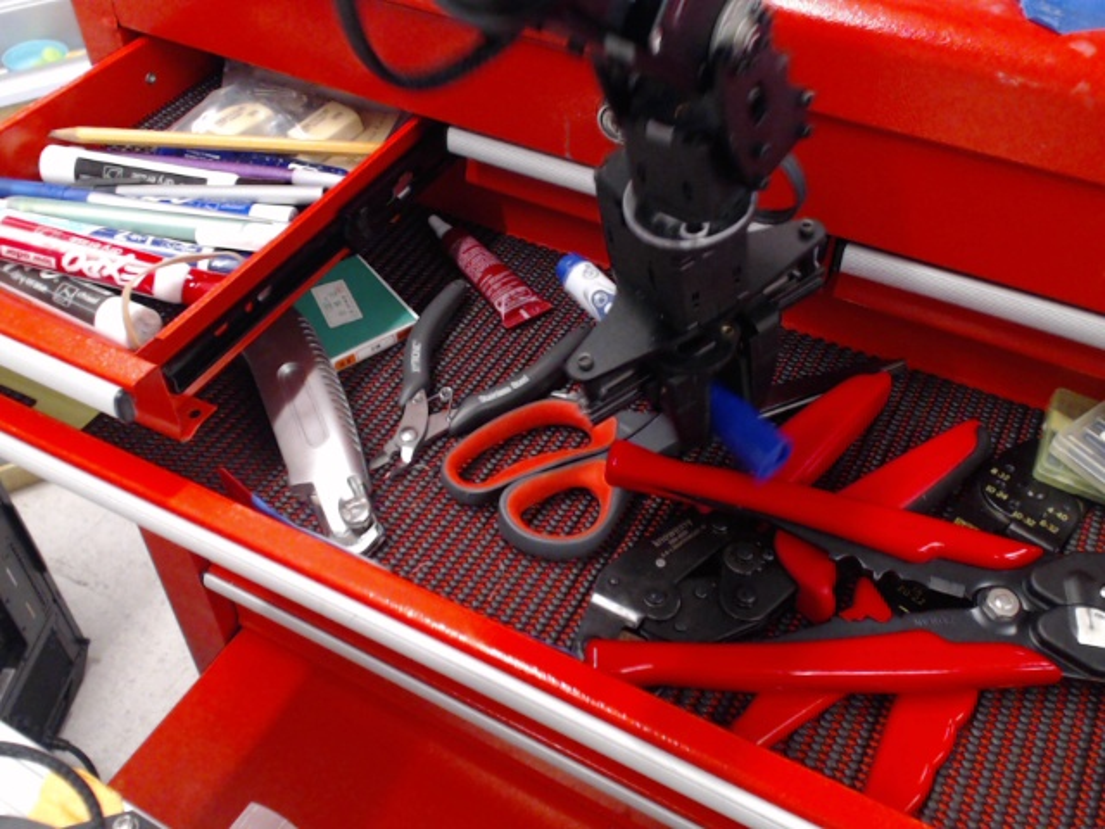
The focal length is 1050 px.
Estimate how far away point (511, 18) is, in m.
0.19
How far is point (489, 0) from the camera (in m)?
0.19
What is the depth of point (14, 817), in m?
0.26
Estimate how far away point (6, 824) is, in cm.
25.7
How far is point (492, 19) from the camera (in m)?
0.20
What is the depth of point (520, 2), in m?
0.19
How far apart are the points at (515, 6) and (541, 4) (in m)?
0.005
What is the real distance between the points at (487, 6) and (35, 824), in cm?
22.0
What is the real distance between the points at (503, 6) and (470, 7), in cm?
0.8
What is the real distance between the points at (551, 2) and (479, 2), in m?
0.01
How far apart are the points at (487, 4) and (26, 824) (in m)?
0.22
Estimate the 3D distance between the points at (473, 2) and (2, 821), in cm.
22.3
